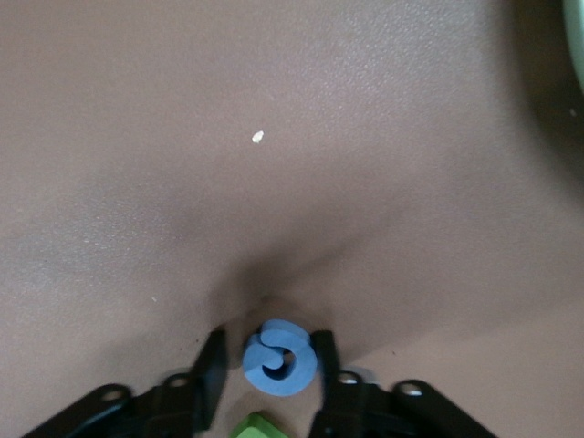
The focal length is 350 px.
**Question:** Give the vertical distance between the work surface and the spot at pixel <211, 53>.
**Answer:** Its height is 0.0 centimetres.

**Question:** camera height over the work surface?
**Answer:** It's 14.1 centimetres up.

